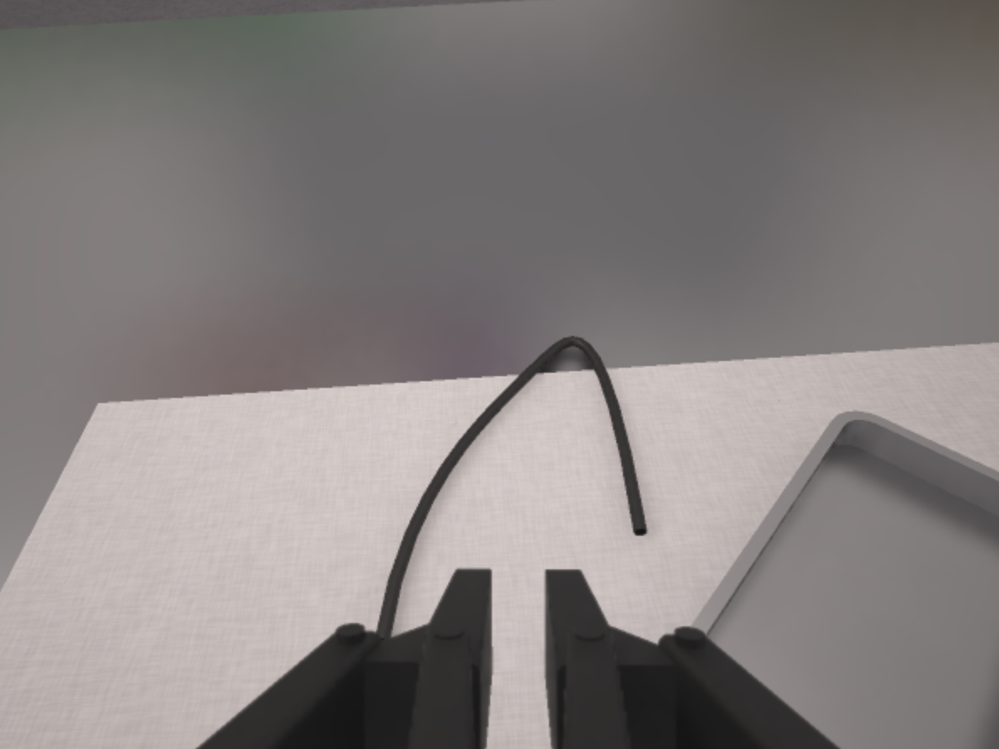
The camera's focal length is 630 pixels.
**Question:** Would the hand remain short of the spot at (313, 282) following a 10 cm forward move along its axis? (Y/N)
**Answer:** Y

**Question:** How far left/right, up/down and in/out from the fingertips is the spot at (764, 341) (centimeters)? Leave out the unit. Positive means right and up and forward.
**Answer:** (15.7, 6.7, 27.5)

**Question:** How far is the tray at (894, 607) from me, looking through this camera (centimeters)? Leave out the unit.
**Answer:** 27.0

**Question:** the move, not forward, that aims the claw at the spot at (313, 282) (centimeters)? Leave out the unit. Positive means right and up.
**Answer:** (-14.9, 11.2)

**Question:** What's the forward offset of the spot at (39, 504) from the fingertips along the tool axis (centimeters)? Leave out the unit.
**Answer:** 18.3

